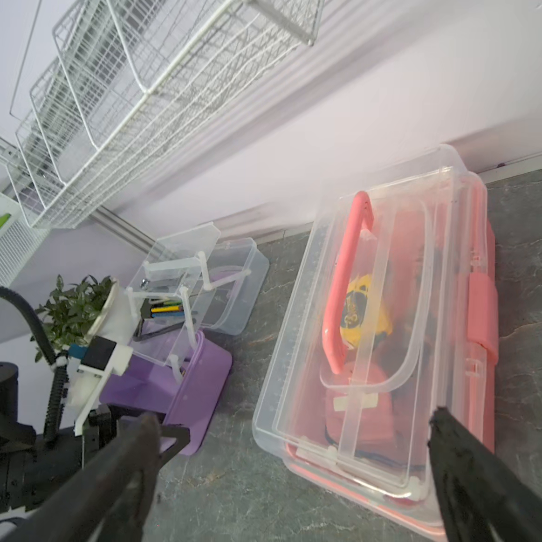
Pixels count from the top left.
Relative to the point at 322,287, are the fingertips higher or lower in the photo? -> lower
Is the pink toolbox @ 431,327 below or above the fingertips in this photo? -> above
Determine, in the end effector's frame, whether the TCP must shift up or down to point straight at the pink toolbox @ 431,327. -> down
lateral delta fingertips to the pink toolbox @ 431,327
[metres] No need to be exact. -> right 0.09 m
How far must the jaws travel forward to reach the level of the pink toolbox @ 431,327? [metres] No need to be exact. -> 0.11 m
